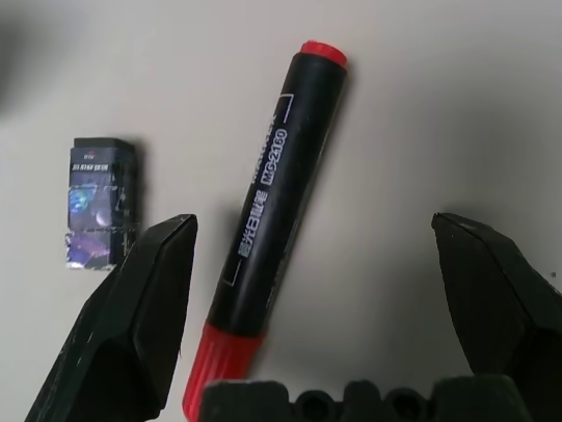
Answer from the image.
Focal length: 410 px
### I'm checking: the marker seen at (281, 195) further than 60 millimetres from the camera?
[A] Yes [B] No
[A] Yes

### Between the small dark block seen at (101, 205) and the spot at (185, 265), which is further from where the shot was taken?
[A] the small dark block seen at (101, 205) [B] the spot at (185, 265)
[A] the small dark block seen at (101, 205)

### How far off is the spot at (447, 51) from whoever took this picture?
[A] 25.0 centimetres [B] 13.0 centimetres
[B] 13.0 centimetres

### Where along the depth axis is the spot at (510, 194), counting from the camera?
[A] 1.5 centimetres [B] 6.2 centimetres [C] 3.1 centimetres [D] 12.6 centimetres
[D] 12.6 centimetres

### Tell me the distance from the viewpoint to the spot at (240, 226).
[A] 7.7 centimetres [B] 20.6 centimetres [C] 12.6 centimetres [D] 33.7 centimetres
[C] 12.6 centimetres

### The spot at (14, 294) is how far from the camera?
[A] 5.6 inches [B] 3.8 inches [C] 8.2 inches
[A] 5.6 inches

